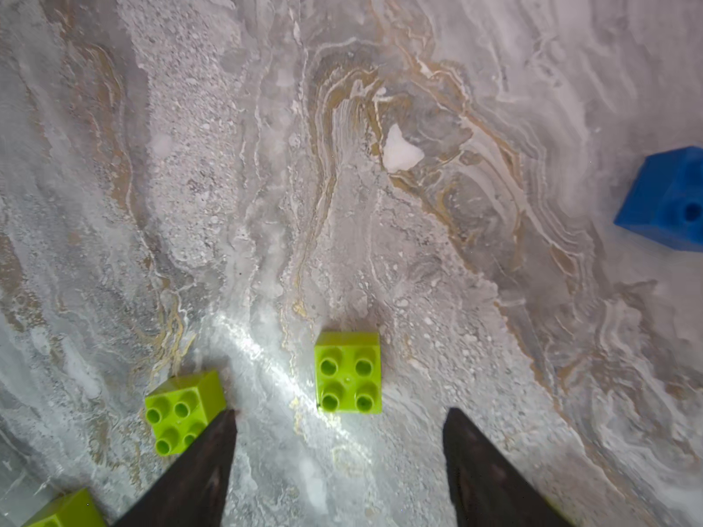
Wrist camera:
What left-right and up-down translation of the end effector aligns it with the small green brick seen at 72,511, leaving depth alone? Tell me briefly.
Move the gripper 0.160 metres left and 0.120 metres down.

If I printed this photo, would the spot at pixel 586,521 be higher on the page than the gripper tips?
No.

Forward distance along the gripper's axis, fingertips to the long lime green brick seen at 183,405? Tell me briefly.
Approximately 0.042 metres.

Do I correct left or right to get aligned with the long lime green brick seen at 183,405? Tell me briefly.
Going by the photo, left.

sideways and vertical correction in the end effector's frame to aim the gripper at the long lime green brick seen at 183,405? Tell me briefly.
Shift 0.079 metres left and 0.044 metres down.

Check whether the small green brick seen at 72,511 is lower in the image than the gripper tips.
Yes.

